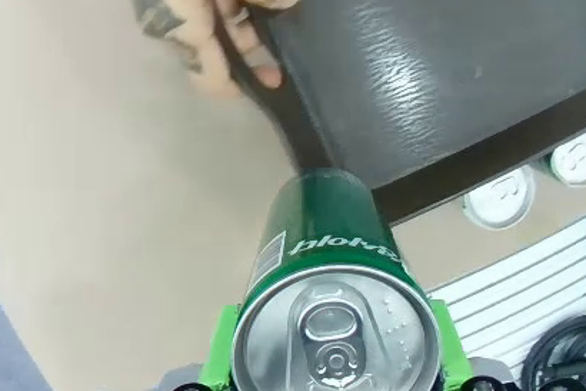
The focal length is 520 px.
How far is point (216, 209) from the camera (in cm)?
51.0
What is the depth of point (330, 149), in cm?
33.6
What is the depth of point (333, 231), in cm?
13.5
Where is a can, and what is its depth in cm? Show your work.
Location: (336, 338)
Edge pixels: (232, 361), (406, 269)
Span in the image = sqrt((406 - 232)^2 + (361 - 269)^2) = 197 px
Physical span: about 4.4 cm
Depth = focal length * physical span / span in the image = 520 * 4.4 / 197 = 11.6 cm
